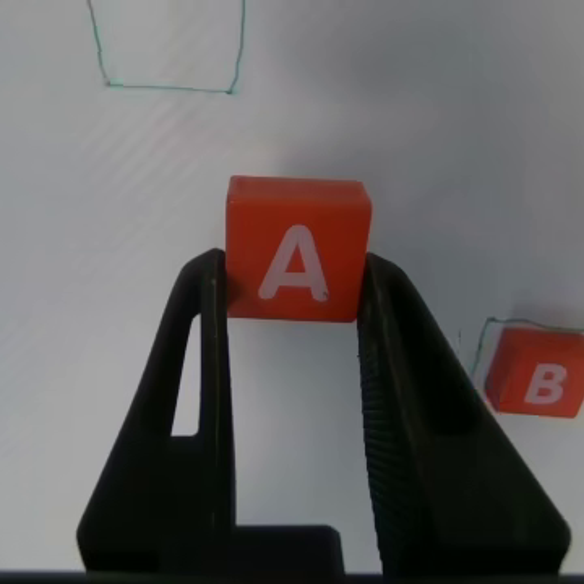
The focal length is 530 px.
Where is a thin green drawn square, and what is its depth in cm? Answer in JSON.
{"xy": [111, 83], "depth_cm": 16.1}
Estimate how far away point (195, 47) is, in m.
0.155
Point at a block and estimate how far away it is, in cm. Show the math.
Position in the image: (297, 219)
Edge pixels: (293, 318), (300, 179)
Size in the image = sqrt((300 - 293)^2 + (318 - 179)^2) = 139 px
Actual size: about 3.1 cm
Depth = focal length * actual size / size in the image = 530 * 3.1 / 139 = 11.8 cm
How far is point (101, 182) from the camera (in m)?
0.176
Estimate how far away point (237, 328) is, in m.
0.200
